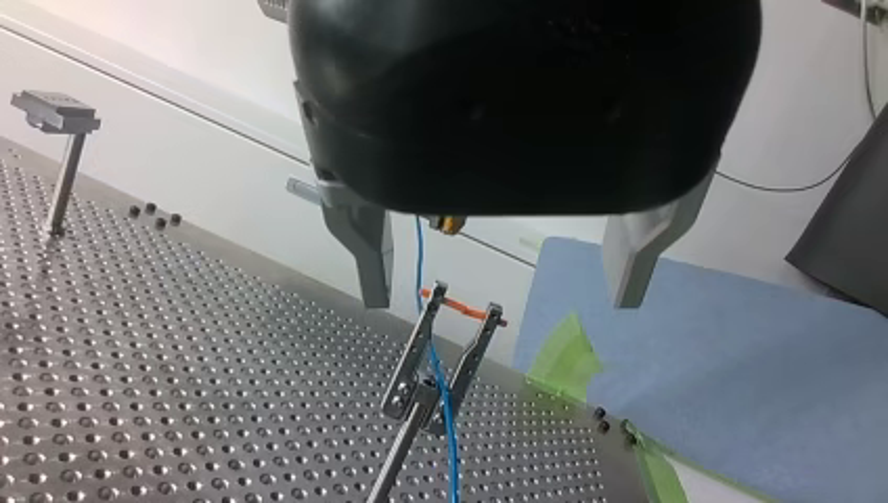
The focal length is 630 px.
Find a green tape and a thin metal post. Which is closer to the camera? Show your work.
Green tape: at (566, 367), depth ≈ 71.4 cm
Thin metal post: at (78, 139), depth ≈ 51.8 cm
Depths: 51.8 < 71.4
Closer to the camera: thin metal post
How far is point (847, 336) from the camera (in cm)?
101.2
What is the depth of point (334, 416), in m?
0.461
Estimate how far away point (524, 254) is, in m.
1.125
